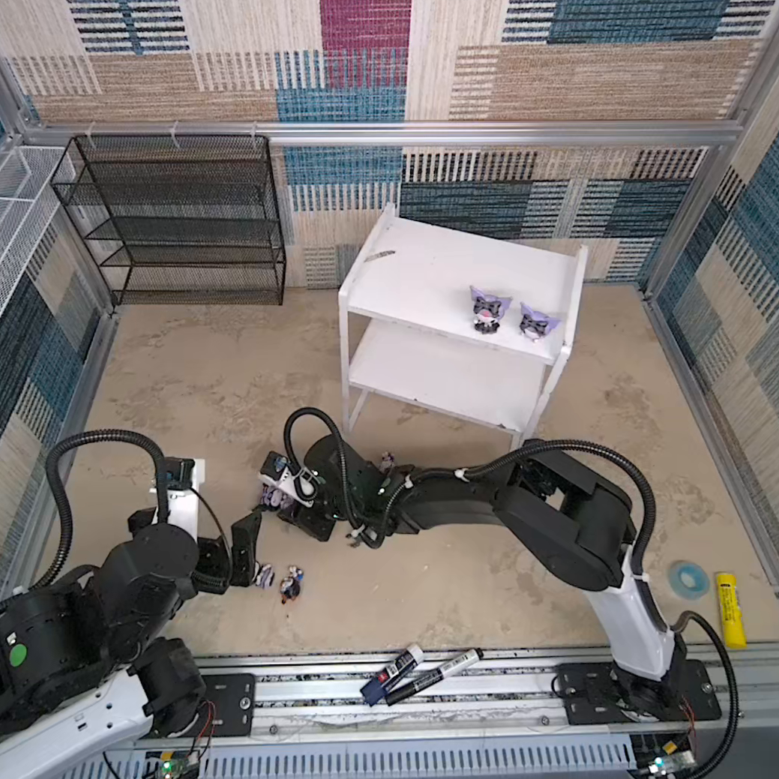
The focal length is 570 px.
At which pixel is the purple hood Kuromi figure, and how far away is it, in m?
(533, 325), 0.680 m
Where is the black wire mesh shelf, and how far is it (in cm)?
(170, 229), 114.0 cm
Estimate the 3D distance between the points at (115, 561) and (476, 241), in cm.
61.5
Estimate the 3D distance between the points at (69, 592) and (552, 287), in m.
0.65
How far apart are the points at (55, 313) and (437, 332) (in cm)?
75.9
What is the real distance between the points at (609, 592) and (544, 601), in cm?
31.4
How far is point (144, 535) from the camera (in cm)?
48.4
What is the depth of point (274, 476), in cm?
81.3
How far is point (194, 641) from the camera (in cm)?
80.7
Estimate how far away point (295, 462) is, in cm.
80.8
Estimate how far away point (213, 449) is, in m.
1.00
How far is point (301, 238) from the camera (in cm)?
116.9
